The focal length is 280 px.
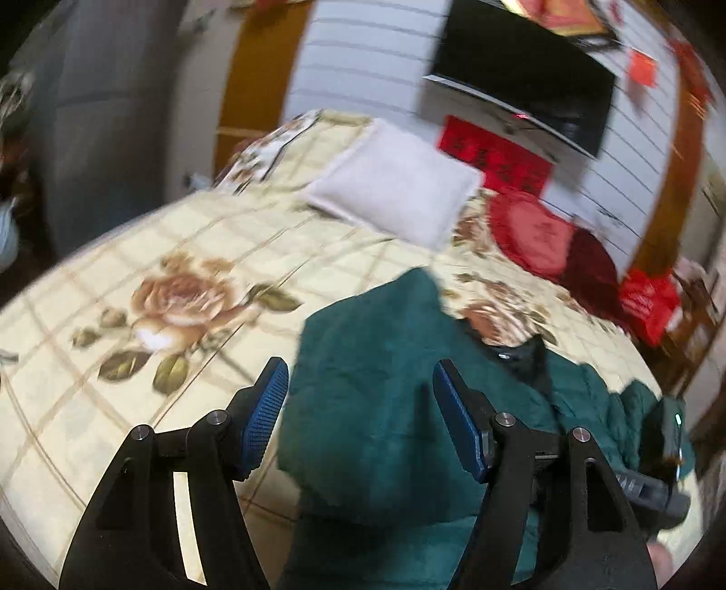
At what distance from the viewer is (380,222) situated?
0.69m

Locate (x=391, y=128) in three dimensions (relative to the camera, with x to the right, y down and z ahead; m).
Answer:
(0.101, -0.531, 0.756)

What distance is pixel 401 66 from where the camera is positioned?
2.573 ft

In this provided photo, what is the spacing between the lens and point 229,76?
0.85 m

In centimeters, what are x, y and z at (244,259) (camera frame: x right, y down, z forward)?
(-18.8, -6.4, 43.0)

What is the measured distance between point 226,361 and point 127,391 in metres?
0.12

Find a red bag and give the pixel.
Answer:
(649,304)

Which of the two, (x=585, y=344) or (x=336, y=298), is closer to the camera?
(x=336, y=298)

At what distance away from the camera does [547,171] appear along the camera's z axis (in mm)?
873

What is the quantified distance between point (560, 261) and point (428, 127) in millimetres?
733

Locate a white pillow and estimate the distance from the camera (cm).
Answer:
[395,191], 68.6 cm

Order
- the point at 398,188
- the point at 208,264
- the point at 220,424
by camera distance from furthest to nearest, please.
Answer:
the point at 398,188
the point at 208,264
the point at 220,424

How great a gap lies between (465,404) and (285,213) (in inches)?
25.04

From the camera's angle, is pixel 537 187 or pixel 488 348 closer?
pixel 488 348

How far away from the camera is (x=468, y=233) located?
0.89m

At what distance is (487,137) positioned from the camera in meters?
0.88

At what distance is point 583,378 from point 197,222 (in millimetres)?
751

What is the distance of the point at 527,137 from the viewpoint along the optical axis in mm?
826

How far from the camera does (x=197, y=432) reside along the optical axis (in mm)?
64

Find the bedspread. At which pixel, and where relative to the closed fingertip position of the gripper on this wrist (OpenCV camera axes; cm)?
[182,295], offset (-23.9, -3.8, 19.4)

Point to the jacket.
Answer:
(372, 386)
